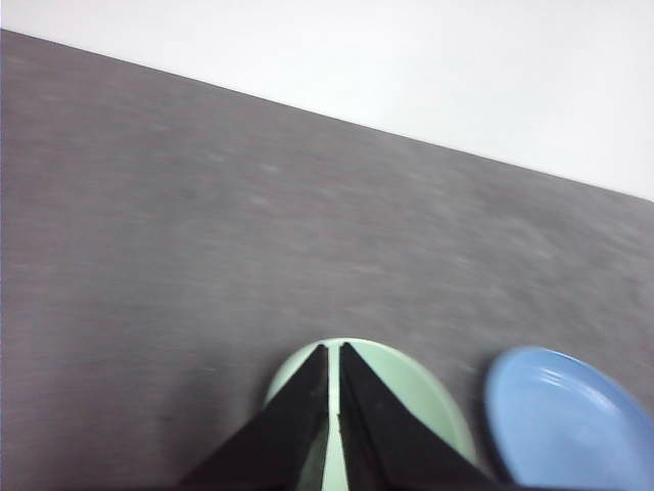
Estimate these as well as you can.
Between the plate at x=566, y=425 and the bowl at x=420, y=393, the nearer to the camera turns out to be the bowl.
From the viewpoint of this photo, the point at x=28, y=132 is 46.5 cm away.
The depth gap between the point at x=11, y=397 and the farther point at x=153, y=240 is 13.7 cm.
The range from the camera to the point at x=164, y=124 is 56.8 cm.
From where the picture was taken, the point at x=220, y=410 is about 32.4 cm away.
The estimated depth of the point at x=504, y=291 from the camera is 57.0 cm.
